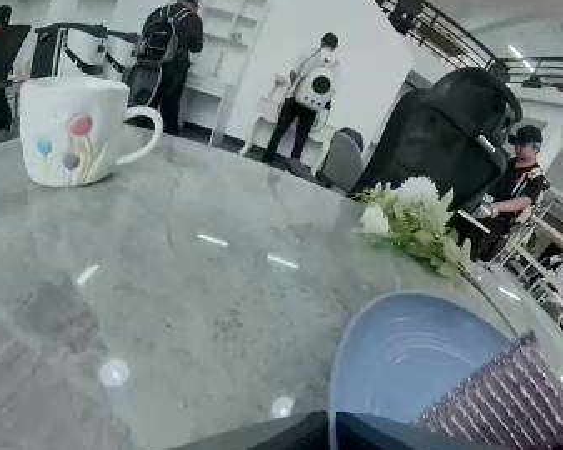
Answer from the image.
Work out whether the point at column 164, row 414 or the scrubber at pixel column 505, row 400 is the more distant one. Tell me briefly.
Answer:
The point at column 164, row 414 lies farther out.
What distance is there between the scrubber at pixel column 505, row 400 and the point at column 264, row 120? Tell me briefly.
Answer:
Somewhere around 354 cm.
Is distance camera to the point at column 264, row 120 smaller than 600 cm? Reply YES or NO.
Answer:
YES
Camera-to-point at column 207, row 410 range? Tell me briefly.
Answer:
Roughly 9 cm.
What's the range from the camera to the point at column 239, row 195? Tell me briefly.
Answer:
Roughly 31 cm.
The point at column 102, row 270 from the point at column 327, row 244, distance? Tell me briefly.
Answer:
~21 cm
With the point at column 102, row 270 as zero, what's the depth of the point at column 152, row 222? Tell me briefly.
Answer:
Around 6 cm deeper.
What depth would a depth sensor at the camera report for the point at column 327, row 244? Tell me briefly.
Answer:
Roughly 28 cm from the viewpoint.
